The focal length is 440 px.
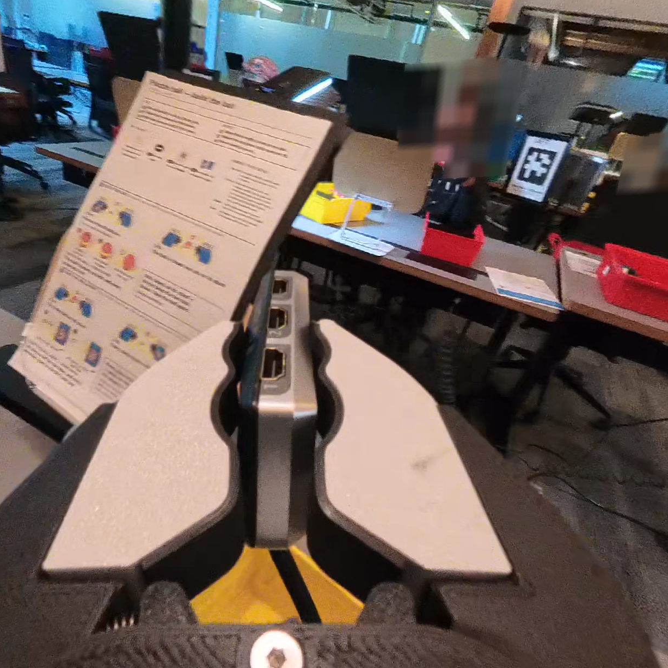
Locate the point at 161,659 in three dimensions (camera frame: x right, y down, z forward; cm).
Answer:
(-2.0, 3.7, 4.6)

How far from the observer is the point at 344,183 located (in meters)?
1.649

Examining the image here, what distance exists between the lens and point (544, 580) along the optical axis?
0.066 m

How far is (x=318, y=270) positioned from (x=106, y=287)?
2.776m

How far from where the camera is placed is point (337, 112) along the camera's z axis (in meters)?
0.492

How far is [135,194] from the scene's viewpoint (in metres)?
0.534

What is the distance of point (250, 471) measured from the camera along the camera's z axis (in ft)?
0.323

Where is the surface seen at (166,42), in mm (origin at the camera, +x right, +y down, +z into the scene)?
(-291, -493, 732)

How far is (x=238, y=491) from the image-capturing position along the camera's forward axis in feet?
0.237

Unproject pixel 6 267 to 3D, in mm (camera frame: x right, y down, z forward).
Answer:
(-1923, -396, 2332)

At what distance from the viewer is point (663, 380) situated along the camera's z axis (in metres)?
3.034

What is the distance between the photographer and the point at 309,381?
105mm

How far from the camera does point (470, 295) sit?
1.611 meters

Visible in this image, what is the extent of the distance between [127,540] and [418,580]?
4.4 cm
